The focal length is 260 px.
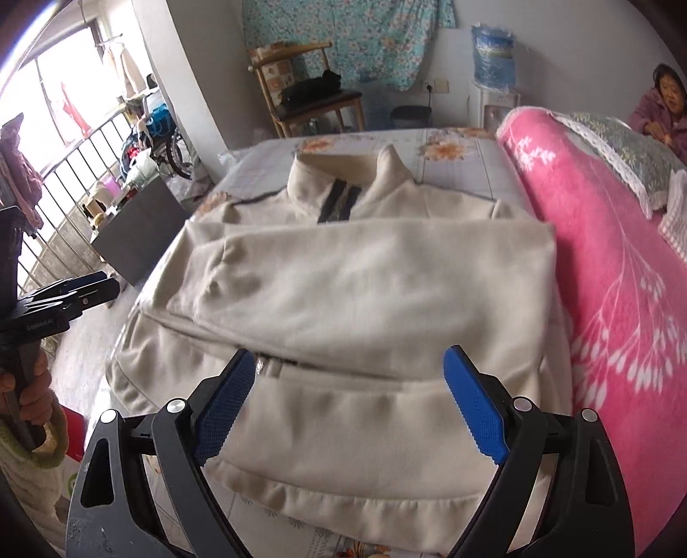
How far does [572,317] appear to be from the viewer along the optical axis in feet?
0.660

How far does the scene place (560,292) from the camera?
22.5 centimetres

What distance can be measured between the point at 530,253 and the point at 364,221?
0.594ft

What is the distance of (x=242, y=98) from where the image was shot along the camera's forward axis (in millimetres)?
1325

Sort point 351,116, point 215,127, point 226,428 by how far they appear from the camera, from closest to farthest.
point 226,428
point 215,127
point 351,116

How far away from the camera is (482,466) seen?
136 millimetres

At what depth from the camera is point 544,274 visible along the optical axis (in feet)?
0.643

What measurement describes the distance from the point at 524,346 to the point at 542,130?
0.439 m

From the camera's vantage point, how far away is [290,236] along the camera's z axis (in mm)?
305

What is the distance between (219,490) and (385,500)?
5.59 inches

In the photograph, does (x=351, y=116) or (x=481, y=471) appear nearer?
(x=481, y=471)

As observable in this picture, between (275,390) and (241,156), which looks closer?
(275,390)

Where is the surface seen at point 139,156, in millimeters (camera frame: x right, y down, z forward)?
(-1224, -730, 1031)

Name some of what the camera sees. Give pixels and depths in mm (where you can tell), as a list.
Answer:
- jacket [365, 292]: 244 mm
- rolled pink blanket [601, 257]

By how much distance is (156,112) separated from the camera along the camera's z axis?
3.895 ft

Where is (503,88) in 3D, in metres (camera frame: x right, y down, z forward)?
(0.849, -1.074, 0.984)

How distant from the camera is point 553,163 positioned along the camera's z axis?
0.948ft

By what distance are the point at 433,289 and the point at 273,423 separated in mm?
178
